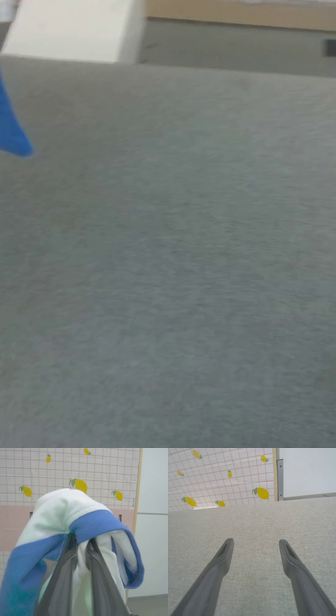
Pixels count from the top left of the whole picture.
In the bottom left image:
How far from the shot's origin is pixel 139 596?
1.167m

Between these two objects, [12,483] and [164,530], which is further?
[164,530]

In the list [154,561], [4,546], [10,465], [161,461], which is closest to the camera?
[10,465]

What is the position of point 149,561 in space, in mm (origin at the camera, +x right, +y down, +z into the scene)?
(599, 270, 1100)

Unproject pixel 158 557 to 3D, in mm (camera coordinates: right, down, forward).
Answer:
(689, 233, 1102)

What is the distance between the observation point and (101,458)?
422 millimetres

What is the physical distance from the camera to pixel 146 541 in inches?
41.74

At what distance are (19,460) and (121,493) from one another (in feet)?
1.323

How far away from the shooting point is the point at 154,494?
3.254 ft

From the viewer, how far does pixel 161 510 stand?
40.43 inches

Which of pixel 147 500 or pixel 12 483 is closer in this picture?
pixel 12 483

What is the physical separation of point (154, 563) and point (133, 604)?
451 millimetres

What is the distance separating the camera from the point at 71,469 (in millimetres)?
415

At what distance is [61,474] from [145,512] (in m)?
0.849

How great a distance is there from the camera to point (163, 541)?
107.7cm

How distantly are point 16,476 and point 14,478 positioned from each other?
0.035ft

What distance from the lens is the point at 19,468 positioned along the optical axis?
0.391 m
